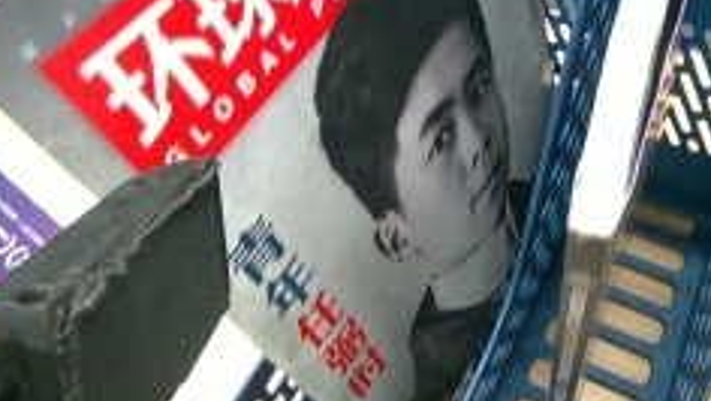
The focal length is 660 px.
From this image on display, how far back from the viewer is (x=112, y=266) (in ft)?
0.23

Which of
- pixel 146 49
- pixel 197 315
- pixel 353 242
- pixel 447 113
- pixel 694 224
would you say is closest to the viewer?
pixel 197 315

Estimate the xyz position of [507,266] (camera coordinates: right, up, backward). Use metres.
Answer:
(0.077, -0.033, -0.327)

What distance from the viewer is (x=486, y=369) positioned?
0.28m

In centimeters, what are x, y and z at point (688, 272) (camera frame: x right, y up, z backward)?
(19.1, -4.2, -35.7)

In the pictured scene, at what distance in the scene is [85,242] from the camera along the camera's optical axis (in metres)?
0.07

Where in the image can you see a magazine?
[314,97]

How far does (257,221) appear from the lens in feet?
0.67

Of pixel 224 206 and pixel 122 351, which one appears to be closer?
pixel 122 351

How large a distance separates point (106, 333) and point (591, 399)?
315 millimetres

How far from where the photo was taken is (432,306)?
0.923ft

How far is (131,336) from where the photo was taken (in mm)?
74

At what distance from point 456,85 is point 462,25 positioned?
0.083ft

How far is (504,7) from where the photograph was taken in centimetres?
28.7

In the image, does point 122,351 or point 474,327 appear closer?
point 122,351

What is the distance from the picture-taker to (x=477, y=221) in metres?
0.30

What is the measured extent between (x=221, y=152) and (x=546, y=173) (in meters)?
0.12

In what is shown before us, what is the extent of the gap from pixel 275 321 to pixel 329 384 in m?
0.04
